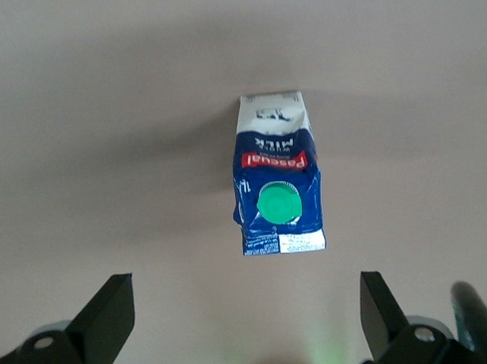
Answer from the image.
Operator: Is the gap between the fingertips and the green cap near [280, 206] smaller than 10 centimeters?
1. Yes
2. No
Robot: 2
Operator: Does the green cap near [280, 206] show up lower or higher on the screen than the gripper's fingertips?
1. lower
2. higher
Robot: 2
